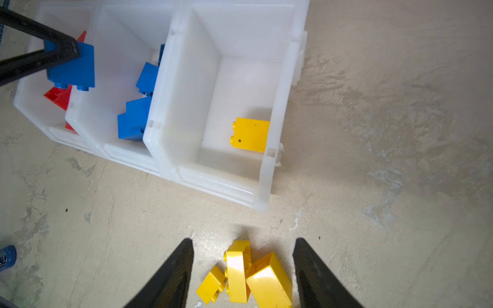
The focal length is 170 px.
Q1. How much reach is still needed along the approach axis to get level with the containers @ column 214, row 184? (Unit: mm) No need to be exact. Answer in a sentence.
A1. Projected onto the approach axis, the distance from the fingertips to the containers @ column 214, row 184 comes to 92mm.

Q2. You're trying to reach the containers @ column 214, row 184. Move left or right? Answer in a sentence.
A2. Horizontally, the containers @ column 214, row 184 are offset from the gripper to the left.

